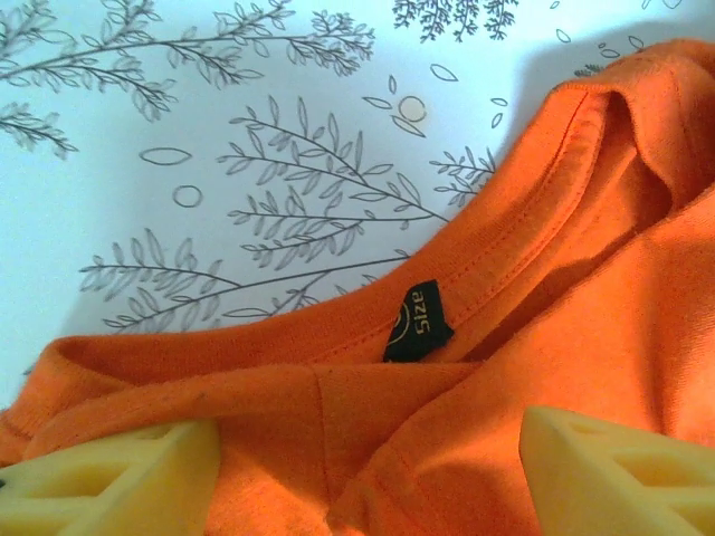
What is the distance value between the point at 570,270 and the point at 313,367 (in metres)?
0.073

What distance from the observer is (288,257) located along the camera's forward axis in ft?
0.358

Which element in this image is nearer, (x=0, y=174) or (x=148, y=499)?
(x=148, y=499)

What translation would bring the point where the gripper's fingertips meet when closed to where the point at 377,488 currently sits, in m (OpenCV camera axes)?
(0.002, 0.013, 0.000)

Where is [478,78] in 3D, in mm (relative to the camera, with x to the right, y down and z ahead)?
(33, -53, 121)

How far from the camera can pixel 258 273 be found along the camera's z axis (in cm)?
10.7

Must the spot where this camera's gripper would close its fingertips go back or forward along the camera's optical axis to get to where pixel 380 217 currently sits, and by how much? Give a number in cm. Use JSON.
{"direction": "forward", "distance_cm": 2.0}

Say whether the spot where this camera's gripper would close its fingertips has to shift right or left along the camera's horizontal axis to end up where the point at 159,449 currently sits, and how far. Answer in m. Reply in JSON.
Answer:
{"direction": "left", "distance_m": 0.036}

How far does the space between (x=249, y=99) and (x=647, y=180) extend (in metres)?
0.112

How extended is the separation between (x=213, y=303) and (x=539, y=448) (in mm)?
78

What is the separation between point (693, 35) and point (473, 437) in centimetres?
14.1

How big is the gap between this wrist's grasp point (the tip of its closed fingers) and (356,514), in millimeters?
19

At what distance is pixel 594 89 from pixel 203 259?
112 mm

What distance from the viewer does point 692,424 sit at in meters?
0.110

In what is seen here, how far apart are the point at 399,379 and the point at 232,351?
0.130ft

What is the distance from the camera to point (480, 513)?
0.101 m

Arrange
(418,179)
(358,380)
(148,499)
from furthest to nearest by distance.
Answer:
1. (418,179)
2. (358,380)
3. (148,499)

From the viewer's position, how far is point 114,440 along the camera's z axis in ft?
0.250

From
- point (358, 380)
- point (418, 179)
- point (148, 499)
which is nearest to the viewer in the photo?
point (148, 499)

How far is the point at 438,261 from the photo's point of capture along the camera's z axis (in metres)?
0.112

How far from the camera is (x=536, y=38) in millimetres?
125

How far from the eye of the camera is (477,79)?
12.1 centimetres

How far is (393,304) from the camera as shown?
0.355 ft

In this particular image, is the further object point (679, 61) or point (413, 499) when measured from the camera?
point (679, 61)

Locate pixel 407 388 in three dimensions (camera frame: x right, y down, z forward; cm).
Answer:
(1.0, 2.6, 9.6)

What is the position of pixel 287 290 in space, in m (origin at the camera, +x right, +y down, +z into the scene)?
(-0.018, 0.006, 0.108)

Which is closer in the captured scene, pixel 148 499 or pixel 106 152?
pixel 148 499
